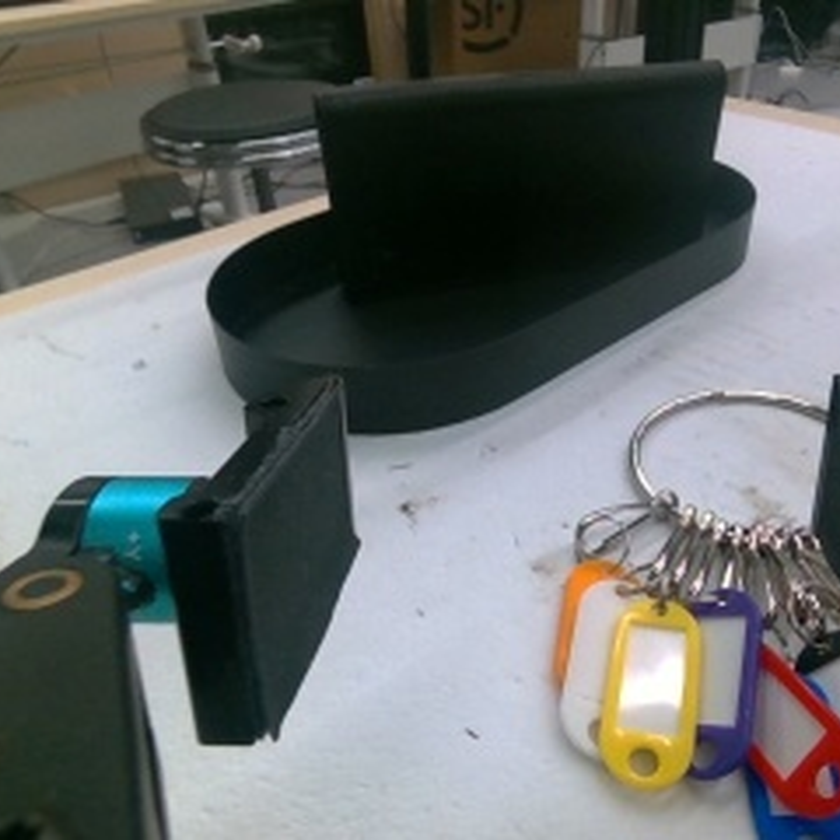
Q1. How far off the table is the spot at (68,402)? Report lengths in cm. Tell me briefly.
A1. It's 0.0 centimeters up.

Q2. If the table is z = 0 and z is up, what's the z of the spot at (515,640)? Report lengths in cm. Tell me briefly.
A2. It's 0.0 centimeters up.

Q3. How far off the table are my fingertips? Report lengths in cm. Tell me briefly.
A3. The drop is 9.8 centimeters.

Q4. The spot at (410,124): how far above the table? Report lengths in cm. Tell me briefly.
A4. It's 8.4 centimeters up.

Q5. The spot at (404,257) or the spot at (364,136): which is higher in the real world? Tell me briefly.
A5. The spot at (364,136) is higher.

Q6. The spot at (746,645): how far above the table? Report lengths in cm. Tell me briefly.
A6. It's 1.7 centimeters up.

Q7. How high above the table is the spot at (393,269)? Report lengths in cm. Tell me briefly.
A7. It's 1.8 centimeters up.

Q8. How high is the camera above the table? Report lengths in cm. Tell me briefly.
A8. The camera is at 16.9 centimeters.

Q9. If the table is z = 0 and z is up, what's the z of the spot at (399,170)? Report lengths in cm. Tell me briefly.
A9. It's 6.4 centimeters up.

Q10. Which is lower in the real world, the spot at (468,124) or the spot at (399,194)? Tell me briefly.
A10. It's the spot at (399,194).

